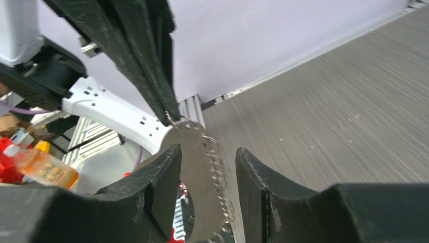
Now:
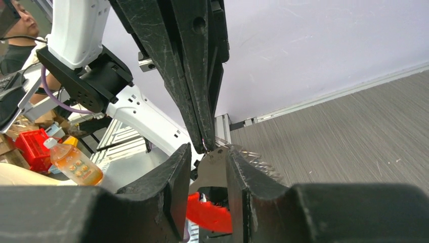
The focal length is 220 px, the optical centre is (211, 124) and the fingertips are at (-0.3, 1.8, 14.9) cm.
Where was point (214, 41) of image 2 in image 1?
[155, 11]
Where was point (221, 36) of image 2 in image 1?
[161, 4]
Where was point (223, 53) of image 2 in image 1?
[168, 23]
